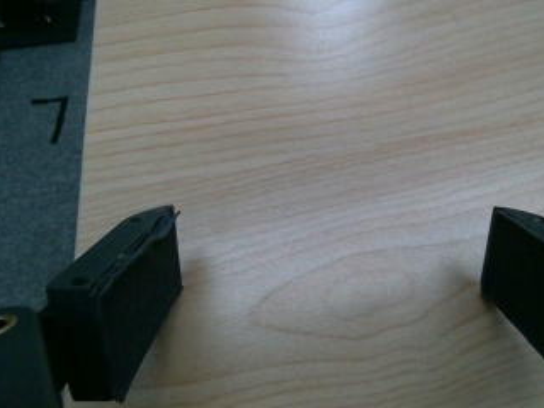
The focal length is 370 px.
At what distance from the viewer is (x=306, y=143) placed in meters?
0.125

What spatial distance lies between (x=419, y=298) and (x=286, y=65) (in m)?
0.097

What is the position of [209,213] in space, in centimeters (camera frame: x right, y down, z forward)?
(-1.9, 0.3, 11.6)

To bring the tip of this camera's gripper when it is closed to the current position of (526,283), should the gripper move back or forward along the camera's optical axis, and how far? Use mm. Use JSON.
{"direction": "back", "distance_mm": 39}

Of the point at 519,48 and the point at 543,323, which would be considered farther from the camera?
the point at 519,48

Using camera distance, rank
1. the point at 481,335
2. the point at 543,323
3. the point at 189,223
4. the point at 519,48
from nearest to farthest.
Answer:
1. the point at 543,323
2. the point at 481,335
3. the point at 189,223
4. the point at 519,48

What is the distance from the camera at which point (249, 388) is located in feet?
0.305

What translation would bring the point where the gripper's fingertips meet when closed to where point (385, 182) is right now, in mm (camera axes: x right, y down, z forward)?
(18, -14, 4)

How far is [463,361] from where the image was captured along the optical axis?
9.1 centimetres

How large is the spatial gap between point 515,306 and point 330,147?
0.234 ft

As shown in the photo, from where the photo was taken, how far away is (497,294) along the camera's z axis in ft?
0.293

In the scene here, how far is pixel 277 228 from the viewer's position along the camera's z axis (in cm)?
11.2

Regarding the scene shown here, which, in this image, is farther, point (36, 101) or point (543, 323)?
point (36, 101)

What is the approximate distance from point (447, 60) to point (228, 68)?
8.5cm

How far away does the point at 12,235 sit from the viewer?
2.664ft

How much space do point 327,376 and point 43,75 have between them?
1.180 meters

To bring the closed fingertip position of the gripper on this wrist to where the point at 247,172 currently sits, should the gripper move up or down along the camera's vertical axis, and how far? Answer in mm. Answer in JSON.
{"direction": "up", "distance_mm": 18}

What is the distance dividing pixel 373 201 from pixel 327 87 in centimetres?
4.9

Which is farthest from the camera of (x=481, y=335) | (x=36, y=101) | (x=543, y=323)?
(x=36, y=101)

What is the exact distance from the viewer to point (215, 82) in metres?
0.140

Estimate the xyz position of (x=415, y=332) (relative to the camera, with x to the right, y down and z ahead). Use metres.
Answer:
(0.038, 0.034, 0.095)

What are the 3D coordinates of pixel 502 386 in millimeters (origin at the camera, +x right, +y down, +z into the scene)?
(58, 46, 88)

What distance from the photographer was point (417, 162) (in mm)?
119

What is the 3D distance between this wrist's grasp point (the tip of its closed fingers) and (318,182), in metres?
0.016

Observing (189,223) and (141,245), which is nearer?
(141,245)

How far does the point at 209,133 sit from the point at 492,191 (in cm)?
9.5

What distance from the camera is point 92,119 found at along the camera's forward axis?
136 mm
